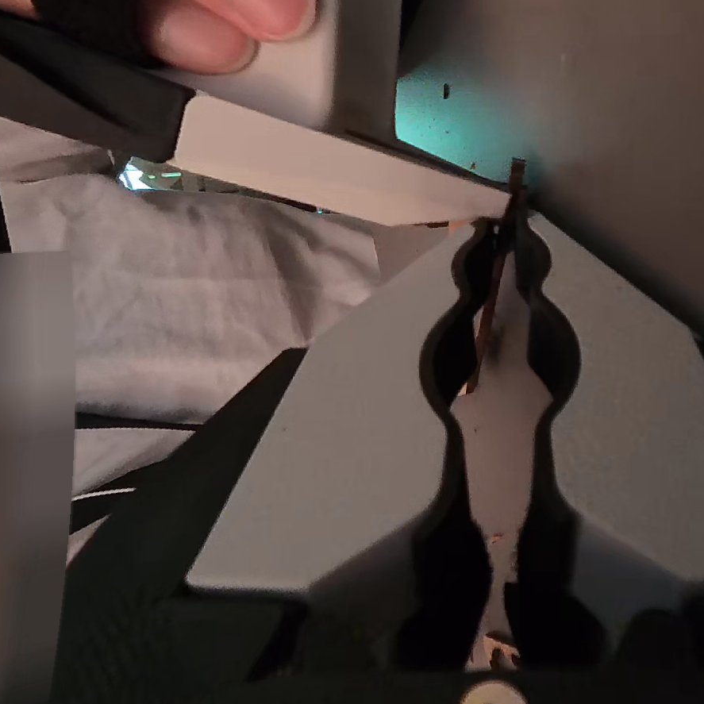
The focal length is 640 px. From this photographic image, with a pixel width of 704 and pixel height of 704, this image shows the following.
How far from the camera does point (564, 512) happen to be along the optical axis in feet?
0.229

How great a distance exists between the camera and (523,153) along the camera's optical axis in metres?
0.145

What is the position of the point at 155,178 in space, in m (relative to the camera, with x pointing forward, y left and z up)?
(0.931, 0.247, 0.243)

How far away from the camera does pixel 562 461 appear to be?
75mm

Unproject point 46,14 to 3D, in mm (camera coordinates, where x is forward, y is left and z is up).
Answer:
(123, 51, 61)

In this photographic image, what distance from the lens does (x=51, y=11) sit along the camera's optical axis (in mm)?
122

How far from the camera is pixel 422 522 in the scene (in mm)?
73

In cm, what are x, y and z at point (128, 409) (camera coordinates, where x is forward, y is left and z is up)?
(41.0, 11.7, -2.8)

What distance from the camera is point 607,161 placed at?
112 millimetres

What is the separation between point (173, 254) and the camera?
0.420 meters

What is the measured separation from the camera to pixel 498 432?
196 mm

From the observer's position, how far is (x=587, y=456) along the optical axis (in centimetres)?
7.5
